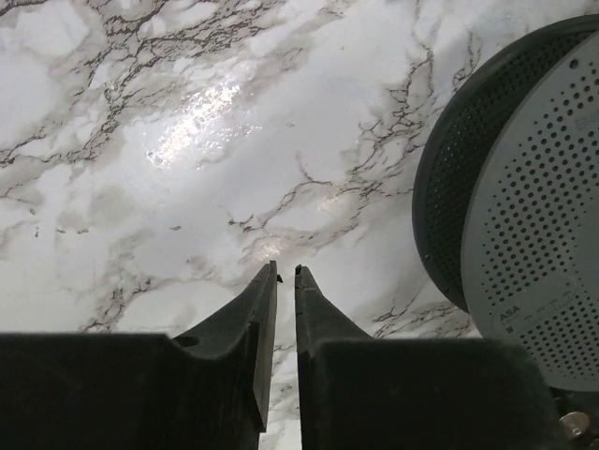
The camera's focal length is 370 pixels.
Prompt: For this image, determine the depth of the spot at pixel column 253, row 326.
Response: 8.8 centimeters

Prompt: Say how far the spot at pixel column 263, row 273 is from the spot at pixel column 344, row 131.
Response: 10.9 centimeters

Prompt: Range to the spot at pixel column 344, row 131?
Response: 20.9 centimeters

